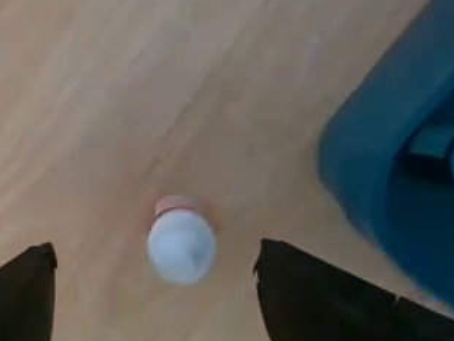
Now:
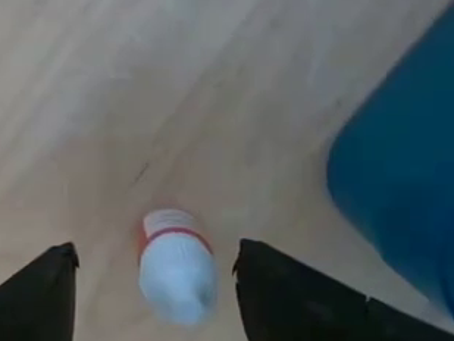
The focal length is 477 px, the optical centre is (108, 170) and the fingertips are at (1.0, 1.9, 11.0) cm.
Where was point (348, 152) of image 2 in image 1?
[333, 139]
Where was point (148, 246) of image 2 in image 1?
[156, 222]
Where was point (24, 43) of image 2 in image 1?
[53, 55]
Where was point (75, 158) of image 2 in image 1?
[96, 153]
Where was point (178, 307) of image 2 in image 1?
[178, 267]
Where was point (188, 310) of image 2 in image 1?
[187, 269]
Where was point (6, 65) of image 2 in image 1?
[38, 74]
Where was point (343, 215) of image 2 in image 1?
[334, 199]
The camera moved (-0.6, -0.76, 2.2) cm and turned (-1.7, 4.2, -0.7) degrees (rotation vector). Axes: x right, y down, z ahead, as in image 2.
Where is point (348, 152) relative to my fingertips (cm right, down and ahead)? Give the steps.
Same point in image 1: (333, 139)
Lens distortion: small
Corrected for the turn = (333, 139) rotated by (1.7, -4.2, 0.7) degrees = (292, 128)
Shift in x = 292 - 348 = -56 px
Pixels from centre = 292 - 108 = 184 px
Depth = (focal length * move right - pixels from centre * move ahead) / shift = (477 * (-0.6) - 184 * 2.2) / (-56) = (-286.2 - 404.8) / (-56) = -691 / (-56) = 12.3 cm
Right of the camera = (x - centre x) * depth / focal length = (348 - 108) * 12.3 / 477 = 6.2 cm
Down from the camera = (y - centre y) * depth / focal length = (152 - 170) * 12.3 / 477 = -0.5 cm
From the fingertips = (right, down, depth) - fingertips = (6.2, -0.5, 12.3) - (1.0, 1.9, 11.0) = (5.2, -2.4, 1.3) cm
Would the fingertips close on that exact spot? no
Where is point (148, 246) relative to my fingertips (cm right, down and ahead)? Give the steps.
Same point in image 1: (156, 222)
Lens distortion: small
Corrected for the turn = (156, 222) rotated by (1.7, -4.2, 0.7) degrees = (120, 208)
Shift in y = 208 - 246 = -38 px
Pixels from centre = 208 - 170 = 38 px
Depth = (focal length * move down - pixels from centre * move ahead) / shift = (477 * (-0.76) - 38 * 2.2) / (-38) = (-362.52 - 83.6) / (-38) = -446.12 / (-38) = 11.7 cm
Right of the camera = (x - centre x) * depth / focal length = (148 - 108) * 11.7 / 477 = 1.0 cm
Down from the camera = (y - centre y) * depth / focal length = (246 - 170) * 11.7 / 477 = 1.9 cm
From the fingertips = (right, down, depth) - fingertips = (1.0, 1.9, 11.7) - (1.0, 1.9, 11.0) = (0.0, 0.0, 0.7) cm
Would the fingertips close on that exact spot? maybe
